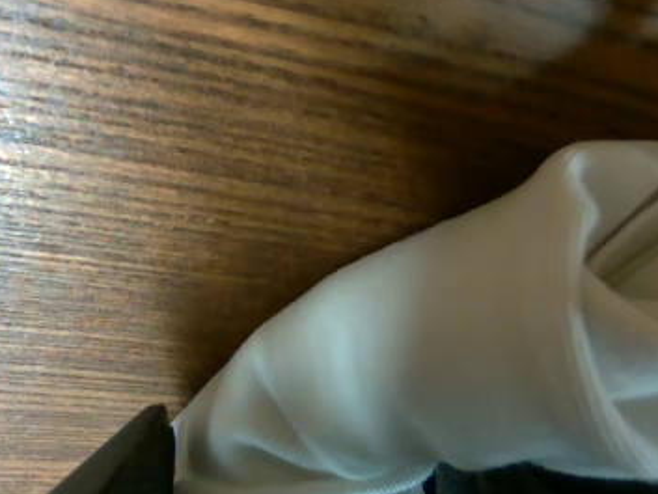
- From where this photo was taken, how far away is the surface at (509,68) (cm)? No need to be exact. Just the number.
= 7
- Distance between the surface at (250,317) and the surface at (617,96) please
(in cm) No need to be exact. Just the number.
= 6
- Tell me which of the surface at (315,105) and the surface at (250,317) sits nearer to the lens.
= surface at (315,105)
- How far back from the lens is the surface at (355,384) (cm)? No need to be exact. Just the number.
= 7
